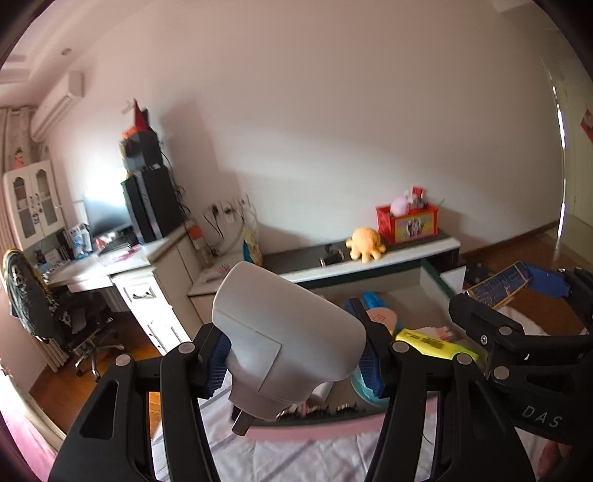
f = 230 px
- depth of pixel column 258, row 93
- roughly 1.057 m
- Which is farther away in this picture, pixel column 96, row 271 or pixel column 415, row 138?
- pixel column 415, row 138
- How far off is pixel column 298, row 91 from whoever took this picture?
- roughly 1.056 m
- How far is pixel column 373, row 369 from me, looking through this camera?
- roughly 0.071 m
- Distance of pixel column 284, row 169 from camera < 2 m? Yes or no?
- yes
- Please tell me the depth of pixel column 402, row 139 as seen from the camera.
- roughly 1.138 m
